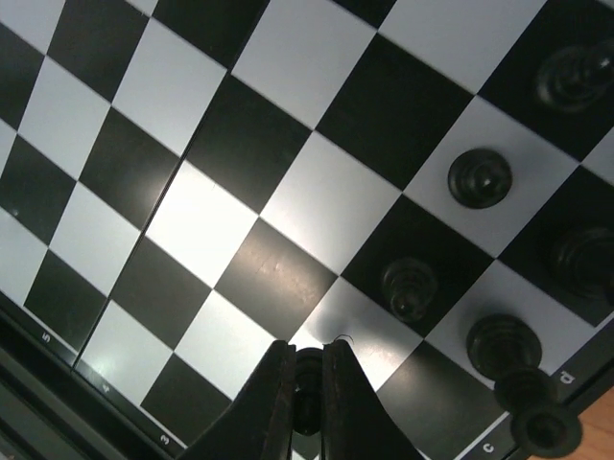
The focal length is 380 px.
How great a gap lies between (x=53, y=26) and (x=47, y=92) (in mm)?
22

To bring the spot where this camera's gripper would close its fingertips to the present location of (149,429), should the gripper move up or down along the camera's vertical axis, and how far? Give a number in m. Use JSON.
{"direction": "down", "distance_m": 0.047}

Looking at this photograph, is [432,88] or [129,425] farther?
[129,425]

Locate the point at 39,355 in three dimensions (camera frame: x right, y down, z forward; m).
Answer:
(-0.133, 0.063, 0.185)

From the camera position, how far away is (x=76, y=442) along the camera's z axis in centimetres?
18.7

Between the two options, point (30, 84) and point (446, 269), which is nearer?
point (446, 269)

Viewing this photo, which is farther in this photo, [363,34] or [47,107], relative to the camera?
[47,107]

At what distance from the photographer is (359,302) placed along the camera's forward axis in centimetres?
11.6

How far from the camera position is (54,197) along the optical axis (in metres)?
0.141

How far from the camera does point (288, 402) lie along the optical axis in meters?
0.077

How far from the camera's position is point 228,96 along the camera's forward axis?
116mm

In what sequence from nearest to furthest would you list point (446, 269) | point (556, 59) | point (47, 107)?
1. point (556, 59)
2. point (446, 269)
3. point (47, 107)

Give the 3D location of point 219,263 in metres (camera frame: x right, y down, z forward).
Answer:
(-0.030, 0.011, 0.127)

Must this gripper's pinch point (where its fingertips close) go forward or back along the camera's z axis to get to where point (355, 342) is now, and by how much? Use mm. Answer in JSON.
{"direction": "forward", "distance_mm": 24}

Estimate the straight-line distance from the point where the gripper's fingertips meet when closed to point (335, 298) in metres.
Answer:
0.027

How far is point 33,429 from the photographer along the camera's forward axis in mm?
193

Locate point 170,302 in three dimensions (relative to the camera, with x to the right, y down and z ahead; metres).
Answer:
(-0.049, 0.026, 0.135)

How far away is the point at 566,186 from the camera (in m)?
0.097

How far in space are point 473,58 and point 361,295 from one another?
73 millimetres

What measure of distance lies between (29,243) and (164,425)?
90 millimetres

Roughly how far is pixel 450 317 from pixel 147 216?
0.344 feet

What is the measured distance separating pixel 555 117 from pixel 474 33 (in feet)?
0.098

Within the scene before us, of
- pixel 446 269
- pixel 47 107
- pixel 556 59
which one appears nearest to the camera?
pixel 556 59

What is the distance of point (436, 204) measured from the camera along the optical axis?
0.106m

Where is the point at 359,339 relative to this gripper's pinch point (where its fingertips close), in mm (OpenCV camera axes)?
(15, 1, 23)

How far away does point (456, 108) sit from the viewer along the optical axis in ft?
0.328

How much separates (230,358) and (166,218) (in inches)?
2.14
